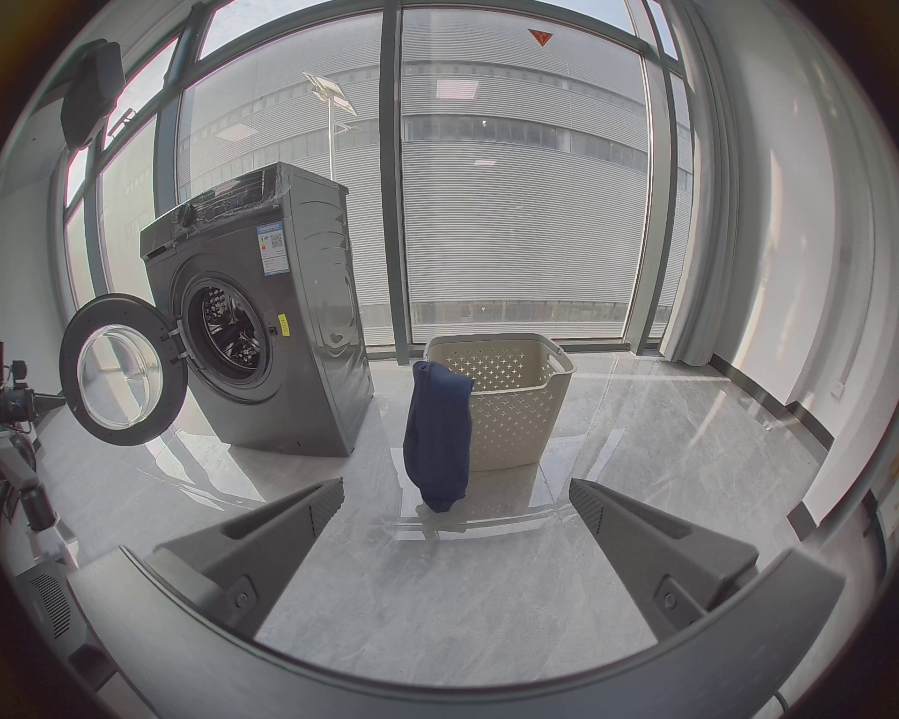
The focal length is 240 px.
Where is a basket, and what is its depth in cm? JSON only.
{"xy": [506, 392], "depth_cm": 54.5}
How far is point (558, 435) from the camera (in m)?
0.821
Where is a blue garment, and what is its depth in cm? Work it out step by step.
Pixel: (437, 436)
Edges: (404, 434), (471, 439)
Size in pixels = √((471 - 404)² + (439 - 434)²) = 67 px
Actual size ≈ 15.3 cm
Depth = focal length · actual size / size in pixels = 240 · 15.3 / 67 = 54.8 cm
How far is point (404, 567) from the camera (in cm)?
45.4
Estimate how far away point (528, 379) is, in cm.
80.6
